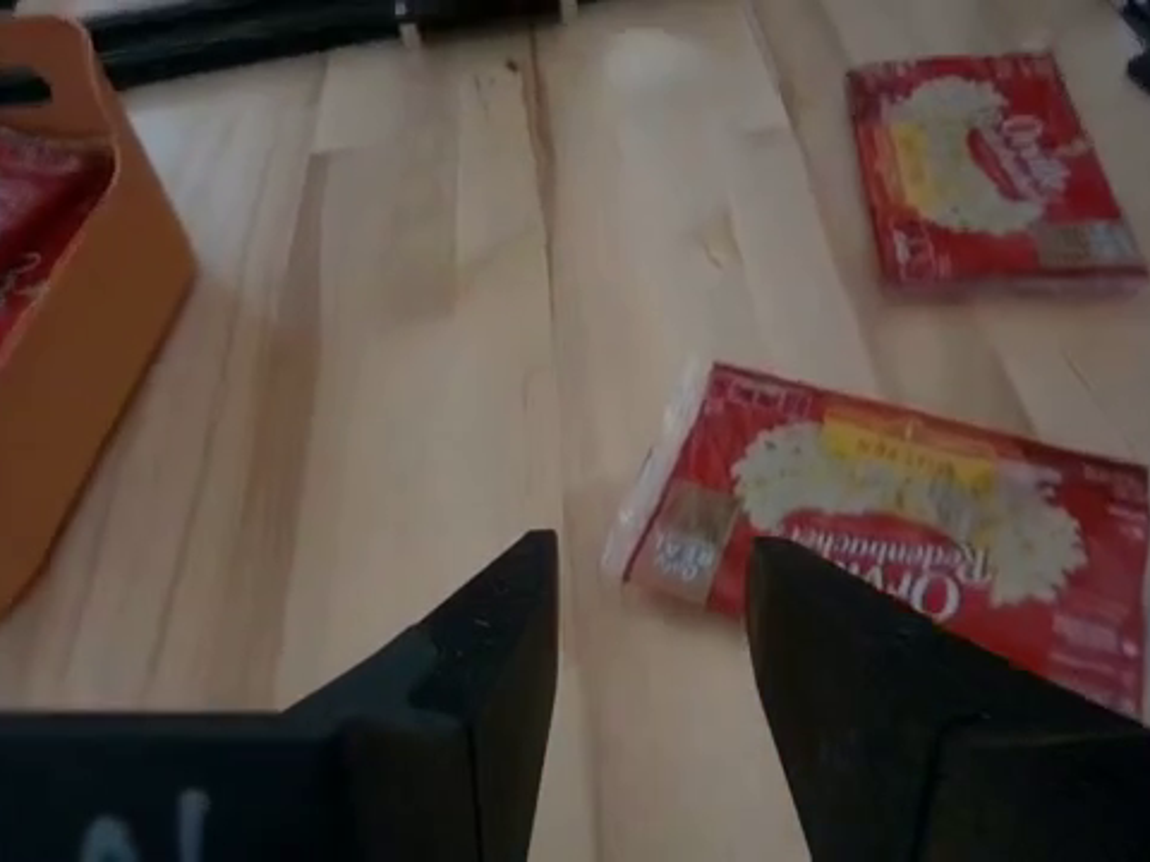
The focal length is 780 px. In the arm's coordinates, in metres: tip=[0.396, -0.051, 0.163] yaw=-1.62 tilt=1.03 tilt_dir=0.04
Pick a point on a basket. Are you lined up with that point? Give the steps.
Basket: pixel (85, 360)
Going straight down, the gripper lands at: (703, 832)
Offset right in the image: about -0.251 m
Offset up in the image: about 0.183 m
Image right, in the arm's axes = (cos(yaw), sin(yaw)) = (cos(-1.62), sin(-1.62)) = (-0.049, -0.999)
Image up, in the arm's axes = (-sin(yaw), cos(yaw)) = (0.999, -0.049)
Move = offset right * image right + offset up * image up = -0.251 * (-0.049, -0.999) + 0.183 * (0.999, -0.049) = (0.195, 0.242) m
New position = tip + move = (0.396, -0.051) + (0.195, 0.242) = (0.591, 0.191) m
Distance to move = sqrt(0.195^2 + 0.242^2) = 0.311 m
Lined up (within 0.02 m)? 0.311 >= 0.02, so no
